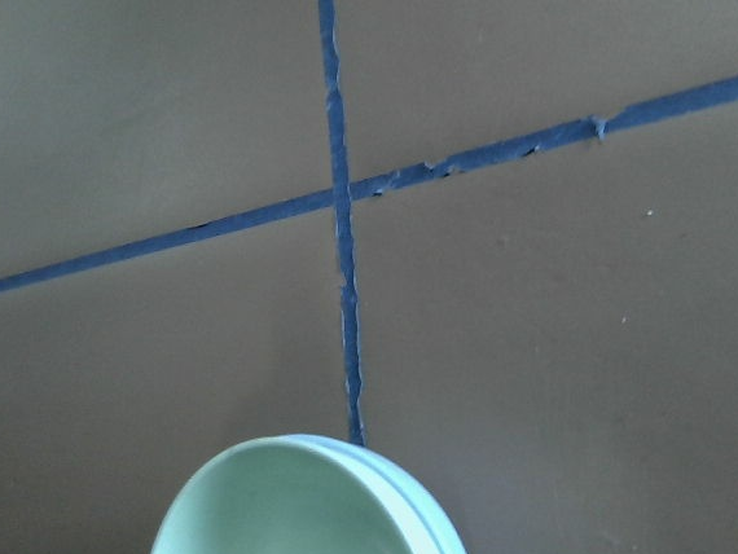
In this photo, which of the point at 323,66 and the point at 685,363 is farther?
the point at 323,66

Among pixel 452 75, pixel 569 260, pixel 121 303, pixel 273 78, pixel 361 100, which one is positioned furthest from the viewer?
pixel 121 303

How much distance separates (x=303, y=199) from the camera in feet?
1.071

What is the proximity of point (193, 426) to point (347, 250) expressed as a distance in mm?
134

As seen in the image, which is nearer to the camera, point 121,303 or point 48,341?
point 121,303

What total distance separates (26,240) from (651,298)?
41.3cm

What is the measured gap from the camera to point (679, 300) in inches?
9.20

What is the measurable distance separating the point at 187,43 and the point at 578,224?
27.7cm

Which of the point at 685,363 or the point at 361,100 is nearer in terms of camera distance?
the point at 685,363

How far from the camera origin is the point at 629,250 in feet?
0.803

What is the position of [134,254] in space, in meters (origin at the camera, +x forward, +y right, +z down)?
(0.382, -0.148, -0.014)

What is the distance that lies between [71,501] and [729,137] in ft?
1.329

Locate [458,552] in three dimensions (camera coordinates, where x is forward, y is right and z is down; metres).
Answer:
(0.236, 0.036, 0.109)

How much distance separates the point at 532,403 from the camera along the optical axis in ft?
0.835

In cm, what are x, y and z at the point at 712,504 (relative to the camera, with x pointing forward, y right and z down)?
(21.9, 12.8, 8.4)

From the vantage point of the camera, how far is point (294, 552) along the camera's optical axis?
27.3cm

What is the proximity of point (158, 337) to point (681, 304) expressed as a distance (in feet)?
0.922

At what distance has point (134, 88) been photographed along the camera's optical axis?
15.98 inches

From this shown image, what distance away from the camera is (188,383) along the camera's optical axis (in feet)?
1.131

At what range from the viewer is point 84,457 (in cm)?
37.4

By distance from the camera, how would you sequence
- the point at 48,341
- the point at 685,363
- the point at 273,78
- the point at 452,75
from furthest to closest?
the point at 48,341 > the point at 273,78 > the point at 452,75 > the point at 685,363

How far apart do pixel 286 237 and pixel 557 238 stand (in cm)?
14.4

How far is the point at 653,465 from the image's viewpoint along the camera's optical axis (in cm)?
23.0
